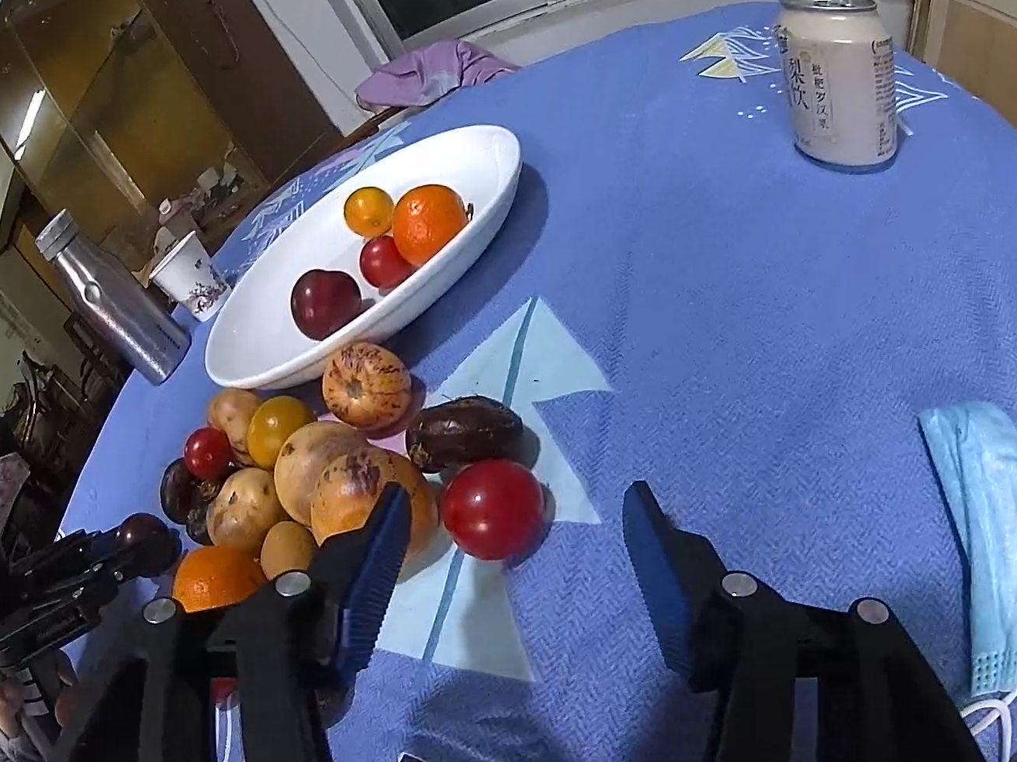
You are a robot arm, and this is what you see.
Input: Could you estimate how far the red tomato is from the camera? Reply in plain English.
Output: The red tomato is at a depth of 134 millimeters.
Input: Test: the red tomato width greater than 10 millimeters?
Output: yes
